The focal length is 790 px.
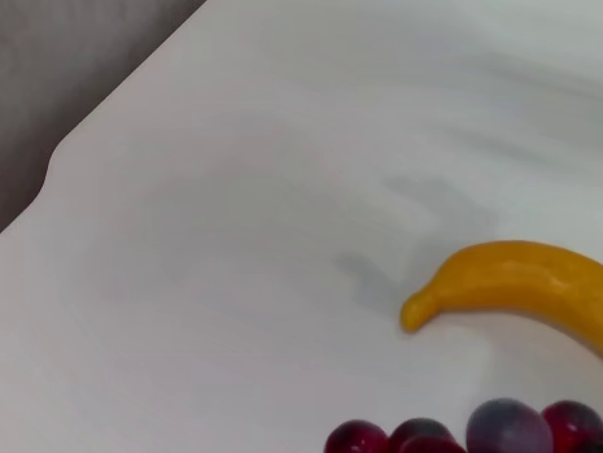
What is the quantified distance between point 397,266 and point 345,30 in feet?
0.782

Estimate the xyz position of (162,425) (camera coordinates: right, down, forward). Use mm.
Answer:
(-78, 111, 443)

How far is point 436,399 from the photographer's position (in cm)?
43.9

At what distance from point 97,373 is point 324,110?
252mm

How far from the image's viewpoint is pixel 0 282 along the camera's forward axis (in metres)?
0.516

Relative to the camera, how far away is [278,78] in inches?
24.22

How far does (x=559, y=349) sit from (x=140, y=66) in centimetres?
38.8

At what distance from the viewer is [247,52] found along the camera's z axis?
639 mm

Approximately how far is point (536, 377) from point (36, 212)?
34.4 cm

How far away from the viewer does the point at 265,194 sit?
542mm

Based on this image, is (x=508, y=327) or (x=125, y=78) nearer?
(x=508, y=327)

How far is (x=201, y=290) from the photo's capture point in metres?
0.498

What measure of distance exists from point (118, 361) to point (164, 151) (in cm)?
17.3

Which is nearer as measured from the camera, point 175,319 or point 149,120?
point 175,319

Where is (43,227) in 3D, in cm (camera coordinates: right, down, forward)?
(-17.9, 0.1, 54.1)

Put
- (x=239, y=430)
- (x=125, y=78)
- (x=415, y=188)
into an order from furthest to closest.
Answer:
(x=125, y=78)
(x=415, y=188)
(x=239, y=430)

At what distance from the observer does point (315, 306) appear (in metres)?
0.482

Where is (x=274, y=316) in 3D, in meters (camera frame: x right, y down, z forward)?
(-0.017, 0.054, 0.481)

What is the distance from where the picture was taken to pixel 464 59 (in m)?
0.608

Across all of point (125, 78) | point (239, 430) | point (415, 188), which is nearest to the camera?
point (239, 430)

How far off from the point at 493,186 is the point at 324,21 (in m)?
0.218

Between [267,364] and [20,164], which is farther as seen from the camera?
[20,164]

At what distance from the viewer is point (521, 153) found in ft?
1.784
